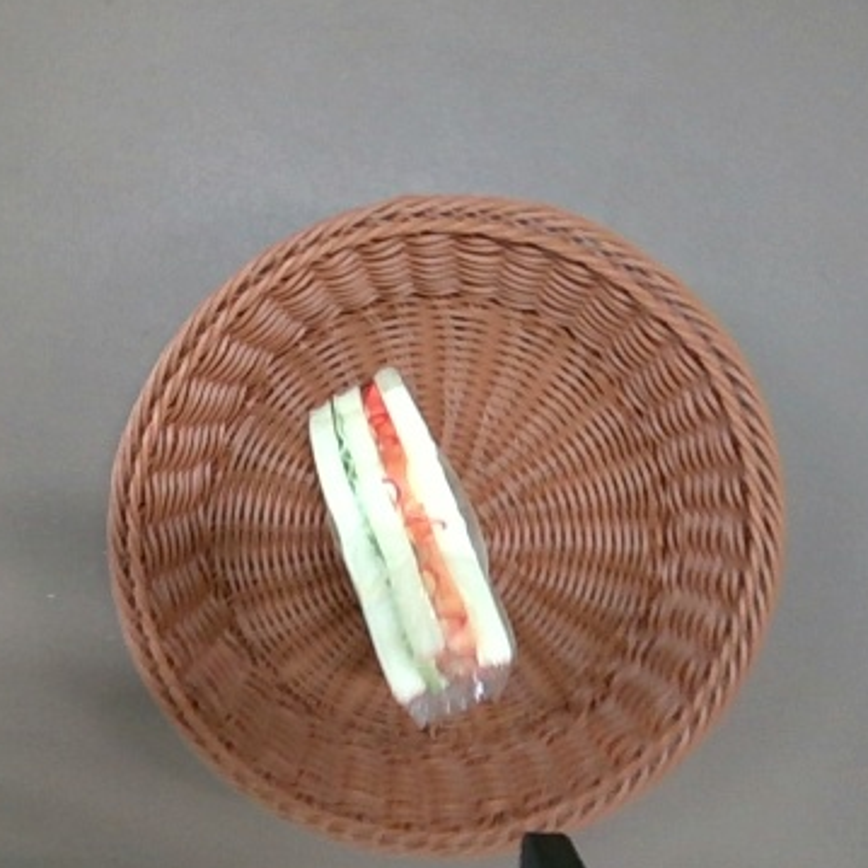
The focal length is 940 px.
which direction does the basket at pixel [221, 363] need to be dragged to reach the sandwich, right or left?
Right.

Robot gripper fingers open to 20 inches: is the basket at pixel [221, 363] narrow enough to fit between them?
Yes.

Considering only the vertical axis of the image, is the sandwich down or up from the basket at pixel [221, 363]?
Down.

